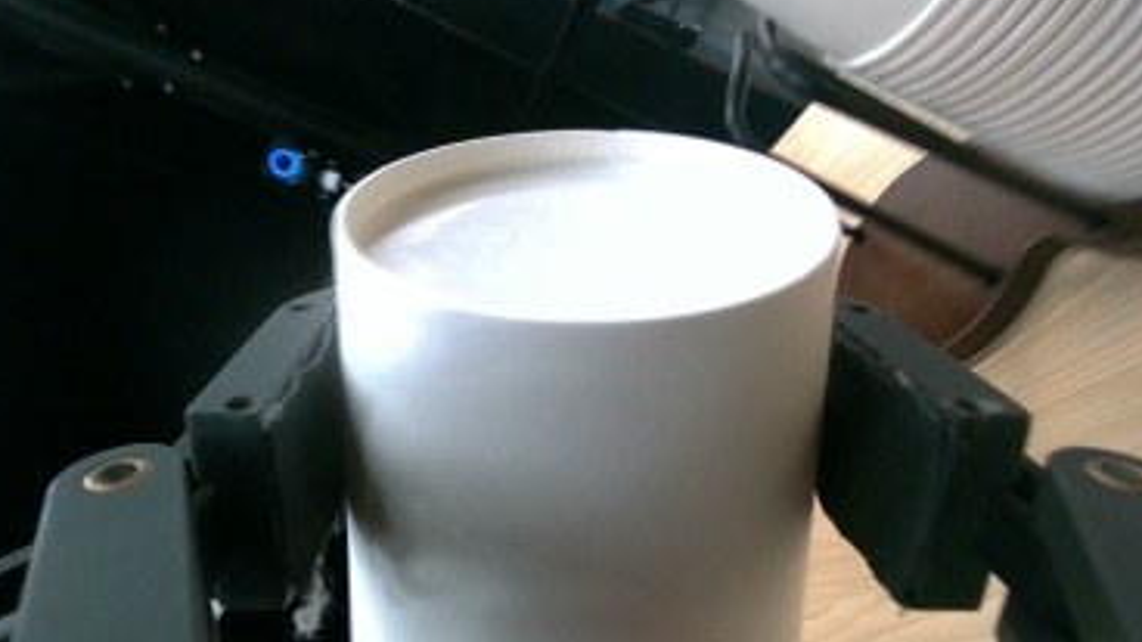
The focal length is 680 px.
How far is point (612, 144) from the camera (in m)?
0.103
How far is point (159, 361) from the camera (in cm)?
138.3
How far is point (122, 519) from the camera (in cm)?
6.0
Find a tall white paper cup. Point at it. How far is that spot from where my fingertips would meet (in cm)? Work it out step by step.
Where the fingertips would meet: at (569, 336), depth ≈ 11.2 cm
Tall white paper cup: at (584, 274), depth ≈ 7.2 cm
Ahead = object depth - fingertip depth = 7.2 - 11.2 = -4.0 cm
Right of the fingertips ≈ -0.1 cm
Down from the fingertips ≈ -0.9 cm
Straight-line distance = √(ahead² + right² + down²) = √((-4.0)² + (-0.1)² + (-0.9)²) = 4.1 cm
